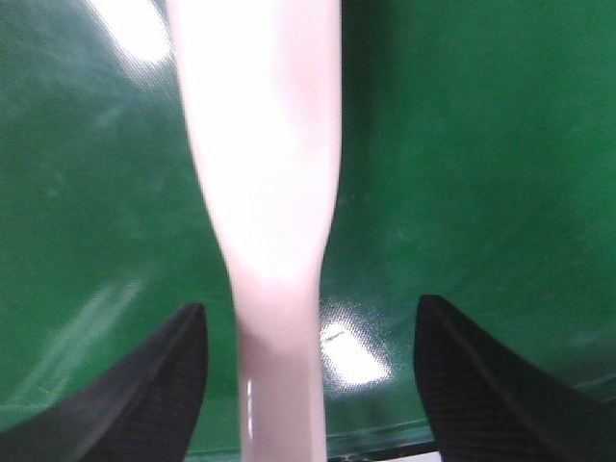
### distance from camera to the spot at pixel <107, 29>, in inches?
Somewhere near 6.4 inches.

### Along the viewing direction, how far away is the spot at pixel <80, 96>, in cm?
Somewhere near 17.1 centimeters.

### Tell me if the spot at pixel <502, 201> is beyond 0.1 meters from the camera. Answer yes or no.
yes

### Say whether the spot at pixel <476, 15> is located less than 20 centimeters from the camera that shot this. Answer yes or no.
yes

